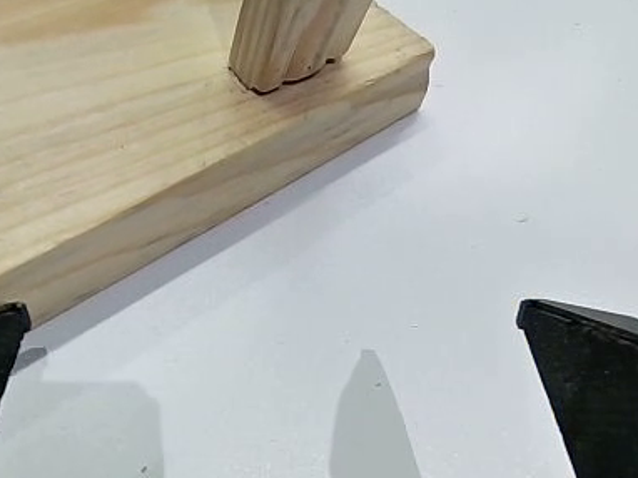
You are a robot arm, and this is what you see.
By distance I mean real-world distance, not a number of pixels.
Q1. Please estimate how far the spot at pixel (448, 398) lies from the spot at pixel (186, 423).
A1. My estimate is 73 millimetres.

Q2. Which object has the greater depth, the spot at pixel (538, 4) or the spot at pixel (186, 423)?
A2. The spot at pixel (538, 4) is the farther one.

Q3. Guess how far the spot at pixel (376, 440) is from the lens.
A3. It's 133 millimetres away.

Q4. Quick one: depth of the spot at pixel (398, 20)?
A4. Its depth is about 202 millimetres.

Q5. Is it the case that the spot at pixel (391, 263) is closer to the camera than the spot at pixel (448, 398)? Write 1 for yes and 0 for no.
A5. 0

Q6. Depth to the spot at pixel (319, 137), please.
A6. Looks like 176 millimetres.

